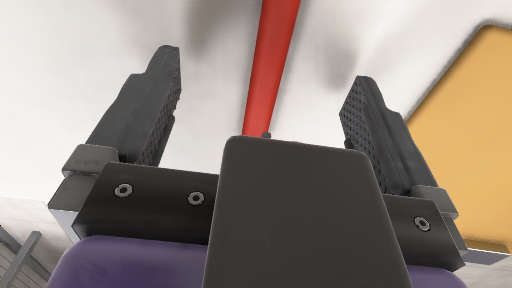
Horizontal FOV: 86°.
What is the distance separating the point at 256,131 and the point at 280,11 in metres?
0.078

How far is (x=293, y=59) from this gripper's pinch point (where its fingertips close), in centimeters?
2.4

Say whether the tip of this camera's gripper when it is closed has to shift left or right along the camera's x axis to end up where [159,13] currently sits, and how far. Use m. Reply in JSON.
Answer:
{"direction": "left", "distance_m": 0.057}

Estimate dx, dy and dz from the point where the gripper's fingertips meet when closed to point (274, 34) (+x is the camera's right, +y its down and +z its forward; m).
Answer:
(0.004, -0.021, -0.017)

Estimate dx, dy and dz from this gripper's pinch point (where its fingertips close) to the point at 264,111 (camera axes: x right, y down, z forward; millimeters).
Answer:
(0, 14, 18)

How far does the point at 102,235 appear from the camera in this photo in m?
0.062

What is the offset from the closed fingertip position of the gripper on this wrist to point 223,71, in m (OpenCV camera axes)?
(-0.026, -0.010, 0.015)

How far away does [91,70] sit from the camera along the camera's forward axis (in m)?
0.172

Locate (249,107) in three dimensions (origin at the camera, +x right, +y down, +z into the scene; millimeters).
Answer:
(-4, -23, 173)

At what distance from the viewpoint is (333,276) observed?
0.039 metres

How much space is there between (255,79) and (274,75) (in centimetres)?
1.1

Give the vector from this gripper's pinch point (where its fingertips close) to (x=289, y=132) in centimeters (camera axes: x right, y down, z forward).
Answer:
(1.9, 2.6, 4.9)

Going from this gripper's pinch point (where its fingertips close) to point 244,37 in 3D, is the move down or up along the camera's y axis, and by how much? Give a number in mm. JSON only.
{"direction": "up", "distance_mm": 25}

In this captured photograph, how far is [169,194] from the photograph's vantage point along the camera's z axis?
0.069 m

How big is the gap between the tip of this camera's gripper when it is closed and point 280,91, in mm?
26

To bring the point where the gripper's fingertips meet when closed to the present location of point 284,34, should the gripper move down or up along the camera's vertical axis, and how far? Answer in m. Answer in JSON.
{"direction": "up", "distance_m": 0.021}

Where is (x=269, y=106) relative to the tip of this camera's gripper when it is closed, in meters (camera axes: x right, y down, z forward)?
(0.003, 0.011, 0.016)

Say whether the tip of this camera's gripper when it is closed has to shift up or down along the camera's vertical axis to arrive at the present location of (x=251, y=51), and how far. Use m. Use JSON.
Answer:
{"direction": "up", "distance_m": 0.019}

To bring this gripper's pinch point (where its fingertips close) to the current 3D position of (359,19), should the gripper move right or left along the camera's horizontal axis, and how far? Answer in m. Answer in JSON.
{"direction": "right", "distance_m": 0.049}
